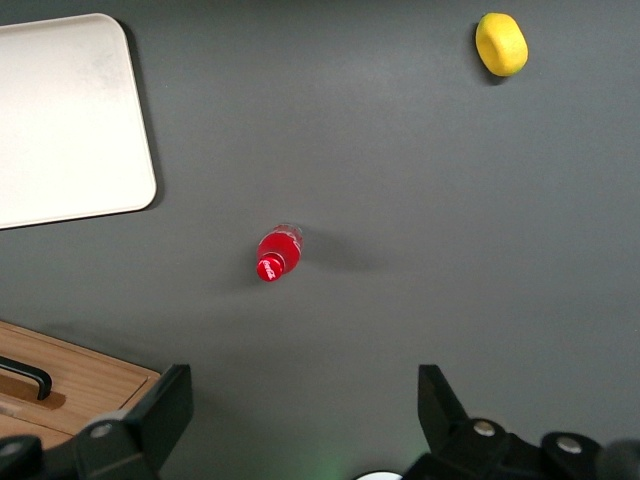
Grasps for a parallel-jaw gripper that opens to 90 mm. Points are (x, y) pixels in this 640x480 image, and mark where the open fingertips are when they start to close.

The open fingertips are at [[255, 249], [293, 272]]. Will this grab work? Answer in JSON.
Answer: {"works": true}

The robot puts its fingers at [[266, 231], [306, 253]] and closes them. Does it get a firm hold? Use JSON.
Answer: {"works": false, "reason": "slips"}

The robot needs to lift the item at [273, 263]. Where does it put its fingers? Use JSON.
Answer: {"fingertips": [[254, 244], [297, 273]]}

